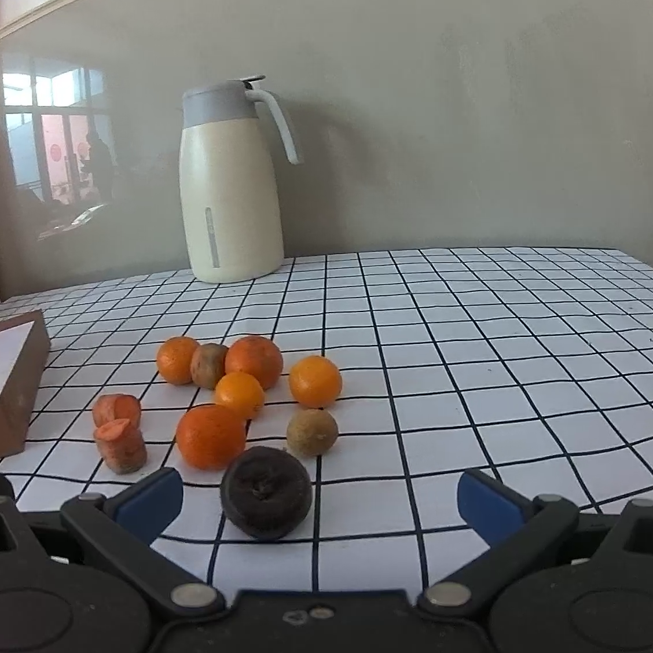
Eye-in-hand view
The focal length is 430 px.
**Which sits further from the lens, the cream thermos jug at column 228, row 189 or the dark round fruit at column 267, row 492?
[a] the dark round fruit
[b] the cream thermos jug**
b

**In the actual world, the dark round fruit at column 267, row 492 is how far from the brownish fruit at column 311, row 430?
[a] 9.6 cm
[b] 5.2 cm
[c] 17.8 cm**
b

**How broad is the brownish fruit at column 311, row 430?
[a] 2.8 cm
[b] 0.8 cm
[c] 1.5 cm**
a

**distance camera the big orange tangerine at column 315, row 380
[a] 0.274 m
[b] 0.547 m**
a

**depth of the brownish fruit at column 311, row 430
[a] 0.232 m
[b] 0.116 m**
a

